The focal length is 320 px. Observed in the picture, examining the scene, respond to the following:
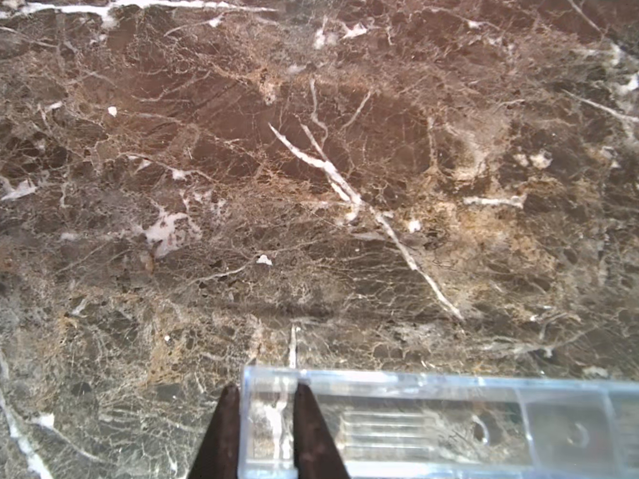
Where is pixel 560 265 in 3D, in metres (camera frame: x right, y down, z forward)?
(0.155, 0.015, 0.245)

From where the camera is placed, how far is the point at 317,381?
7.64 inches

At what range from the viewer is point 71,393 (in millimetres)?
161

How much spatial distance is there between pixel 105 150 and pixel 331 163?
14.7 centimetres

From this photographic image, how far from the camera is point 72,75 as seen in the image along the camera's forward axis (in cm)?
18.6

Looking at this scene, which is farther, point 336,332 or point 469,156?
point 469,156

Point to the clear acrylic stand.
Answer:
[462,438]

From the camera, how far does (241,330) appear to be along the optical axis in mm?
188

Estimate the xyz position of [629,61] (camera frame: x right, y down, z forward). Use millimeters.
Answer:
(240, -133, 293)

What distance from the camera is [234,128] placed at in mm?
207

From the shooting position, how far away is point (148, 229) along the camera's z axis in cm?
18.3

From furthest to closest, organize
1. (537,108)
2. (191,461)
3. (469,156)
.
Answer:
(537,108)
(469,156)
(191,461)

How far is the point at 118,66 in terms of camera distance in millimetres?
194

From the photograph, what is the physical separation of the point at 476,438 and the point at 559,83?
24.5cm

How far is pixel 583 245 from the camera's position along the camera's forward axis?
0.252 meters

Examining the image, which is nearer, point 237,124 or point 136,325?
point 136,325

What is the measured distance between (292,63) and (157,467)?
24.8 cm

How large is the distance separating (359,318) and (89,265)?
6.46 inches
